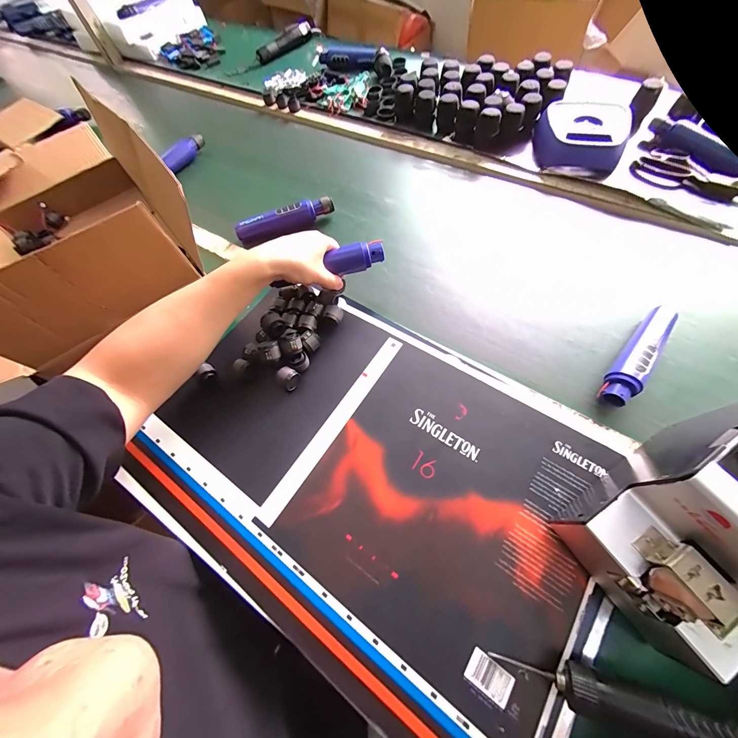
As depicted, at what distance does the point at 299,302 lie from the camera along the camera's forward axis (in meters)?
0.483

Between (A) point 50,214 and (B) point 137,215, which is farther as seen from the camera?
(A) point 50,214

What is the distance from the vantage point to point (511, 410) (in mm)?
396

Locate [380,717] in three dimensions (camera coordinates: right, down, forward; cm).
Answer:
(1.1, 32.0, 28.5)

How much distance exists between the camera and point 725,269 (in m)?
0.496

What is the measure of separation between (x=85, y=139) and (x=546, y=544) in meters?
1.086

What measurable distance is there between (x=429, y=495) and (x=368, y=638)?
5.90 inches

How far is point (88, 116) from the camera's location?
84.7 centimetres

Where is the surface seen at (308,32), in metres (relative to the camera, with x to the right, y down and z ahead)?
(-0.190, -1.061, 0.978)

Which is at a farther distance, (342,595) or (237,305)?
(237,305)

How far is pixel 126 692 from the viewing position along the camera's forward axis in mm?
74

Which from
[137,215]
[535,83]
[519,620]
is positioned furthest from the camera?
[535,83]

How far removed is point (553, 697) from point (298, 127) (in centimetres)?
111.6

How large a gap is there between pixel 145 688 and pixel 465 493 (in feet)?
1.100

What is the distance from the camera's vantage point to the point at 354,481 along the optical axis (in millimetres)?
377

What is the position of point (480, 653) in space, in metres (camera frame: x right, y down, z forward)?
(0.108, 0.274, 0.299)

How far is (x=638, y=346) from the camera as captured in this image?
0.408m

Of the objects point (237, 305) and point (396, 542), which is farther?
point (237, 305)

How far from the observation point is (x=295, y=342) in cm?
42.2

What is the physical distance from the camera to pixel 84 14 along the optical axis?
3.238 feet

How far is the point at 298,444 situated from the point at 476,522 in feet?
0.755

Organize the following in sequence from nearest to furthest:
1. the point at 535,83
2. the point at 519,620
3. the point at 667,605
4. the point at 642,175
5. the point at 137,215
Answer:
the point at 667,605 < the point at 519,620 < the point at 137,215 < the point at 642,175 < the point at 535,83

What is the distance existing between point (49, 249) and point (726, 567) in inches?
27.50
